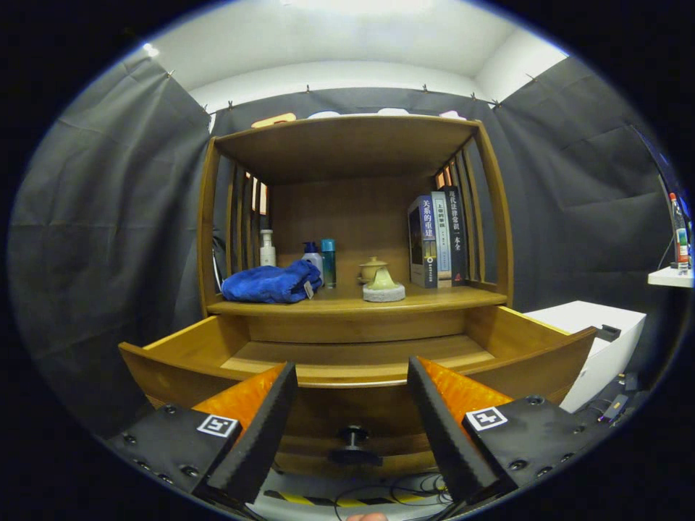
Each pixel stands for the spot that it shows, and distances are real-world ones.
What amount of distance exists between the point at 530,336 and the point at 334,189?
705 millimetres

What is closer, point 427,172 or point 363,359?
point 363,359

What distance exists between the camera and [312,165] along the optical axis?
608mm

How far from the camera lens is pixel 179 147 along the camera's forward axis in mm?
917

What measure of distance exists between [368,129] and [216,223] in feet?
3.36

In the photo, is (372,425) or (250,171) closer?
(372,425)

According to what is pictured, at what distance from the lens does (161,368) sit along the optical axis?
157 mm

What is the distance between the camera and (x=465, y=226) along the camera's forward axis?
52.7 cm

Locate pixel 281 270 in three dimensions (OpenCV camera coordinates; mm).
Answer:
(-137, 23, 483)

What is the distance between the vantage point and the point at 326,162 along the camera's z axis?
593mm

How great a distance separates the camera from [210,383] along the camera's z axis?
154 millimetres

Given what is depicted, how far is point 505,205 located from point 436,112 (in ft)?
3.86

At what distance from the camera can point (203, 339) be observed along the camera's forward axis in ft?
1.05

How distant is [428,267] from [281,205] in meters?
0.52

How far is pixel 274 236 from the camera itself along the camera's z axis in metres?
0.76

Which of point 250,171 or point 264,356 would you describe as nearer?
point 264,356

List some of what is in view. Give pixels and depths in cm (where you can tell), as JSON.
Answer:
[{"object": "teal can", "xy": [329, 261], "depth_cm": 65.9}, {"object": "white box", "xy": [605, 348]}, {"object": "folded blue towel", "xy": [271, 284], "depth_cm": 41.3}, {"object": "white pump bottle", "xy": [268, 250], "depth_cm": 64.7}, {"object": "countertop", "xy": [358, 299]}]

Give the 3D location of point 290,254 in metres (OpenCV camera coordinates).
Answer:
(-0.185, -0.024, 0.758)
